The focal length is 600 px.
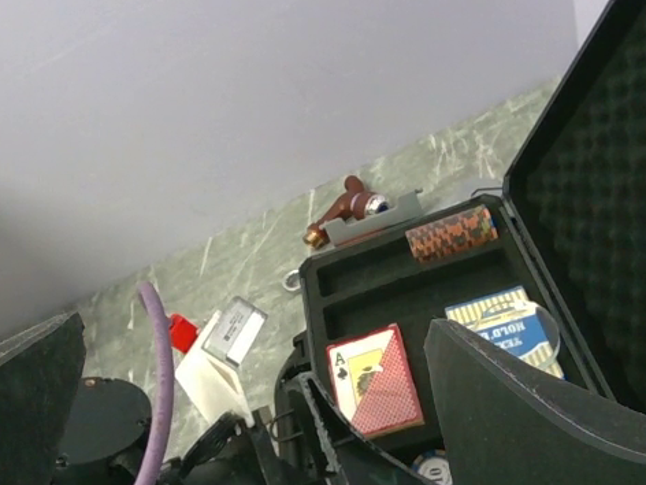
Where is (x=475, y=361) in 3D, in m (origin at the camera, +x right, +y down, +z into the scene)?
(0.029, 0.023, 0.115)

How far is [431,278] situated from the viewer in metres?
0.56

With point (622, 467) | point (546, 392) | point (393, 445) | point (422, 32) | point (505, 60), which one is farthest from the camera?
point (505, 60)

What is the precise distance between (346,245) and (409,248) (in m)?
0.06

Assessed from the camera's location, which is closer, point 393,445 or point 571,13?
point 393,445

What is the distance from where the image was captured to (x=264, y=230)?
0.75 metres

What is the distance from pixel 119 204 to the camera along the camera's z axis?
72.4cm

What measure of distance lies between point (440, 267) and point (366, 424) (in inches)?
6.44

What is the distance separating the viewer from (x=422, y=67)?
2.270 ft

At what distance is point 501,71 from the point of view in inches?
28.32

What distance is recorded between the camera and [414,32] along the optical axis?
2.164 ft

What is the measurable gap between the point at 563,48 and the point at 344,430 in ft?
1.93

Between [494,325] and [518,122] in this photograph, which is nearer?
[494,325]

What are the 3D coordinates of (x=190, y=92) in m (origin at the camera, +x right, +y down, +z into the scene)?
(-0.146, -0.165, 0.648)

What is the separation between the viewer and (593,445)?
7.4 centimetres

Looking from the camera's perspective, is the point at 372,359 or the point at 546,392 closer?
the point at 546,392

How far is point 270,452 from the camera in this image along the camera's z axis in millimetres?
304

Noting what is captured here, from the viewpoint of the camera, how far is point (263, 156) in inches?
28.53

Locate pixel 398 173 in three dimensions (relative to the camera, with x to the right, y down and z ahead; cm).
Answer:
(9.0, -8.3, 72.8)

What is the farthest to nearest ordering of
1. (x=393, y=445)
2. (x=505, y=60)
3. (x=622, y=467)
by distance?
1. (x=505, y=60)
2. (x=393, y=445)
3. (x=622, y=467)

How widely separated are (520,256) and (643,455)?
478 millimetres

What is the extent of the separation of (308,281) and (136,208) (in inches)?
10.62

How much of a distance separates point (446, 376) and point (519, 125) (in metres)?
0.63
